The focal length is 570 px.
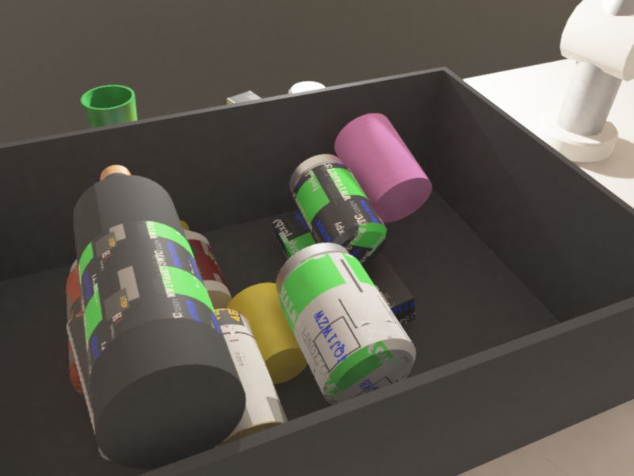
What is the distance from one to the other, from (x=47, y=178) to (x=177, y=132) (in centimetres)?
14.3

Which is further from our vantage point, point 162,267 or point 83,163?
point 83,163

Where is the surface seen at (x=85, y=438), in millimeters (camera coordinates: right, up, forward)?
(-208, -179, 510)

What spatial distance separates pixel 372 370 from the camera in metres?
0.457

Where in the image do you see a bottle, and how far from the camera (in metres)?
(149, 328), 0.337 metres

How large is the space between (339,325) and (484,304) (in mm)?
252

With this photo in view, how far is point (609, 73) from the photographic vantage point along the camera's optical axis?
78.9cm

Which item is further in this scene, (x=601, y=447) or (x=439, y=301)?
(x=439, y=301)

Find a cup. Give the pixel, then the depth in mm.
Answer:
(270,331), 527 mm

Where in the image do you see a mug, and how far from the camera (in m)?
[383,166], 0.617 m

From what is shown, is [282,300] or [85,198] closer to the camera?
[85,198]

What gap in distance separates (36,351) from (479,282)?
490mm

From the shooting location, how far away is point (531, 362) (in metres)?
0.408

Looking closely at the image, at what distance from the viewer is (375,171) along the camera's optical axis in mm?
620

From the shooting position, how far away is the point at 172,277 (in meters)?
0.383

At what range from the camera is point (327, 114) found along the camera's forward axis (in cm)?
68.7

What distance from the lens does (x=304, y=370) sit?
57.0cm

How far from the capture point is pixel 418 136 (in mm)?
766

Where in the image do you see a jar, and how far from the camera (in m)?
(342,323), 0.458 m

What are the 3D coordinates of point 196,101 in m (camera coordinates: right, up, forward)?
(-0.568, 0.642, 2.673)

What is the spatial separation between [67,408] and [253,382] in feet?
0.669
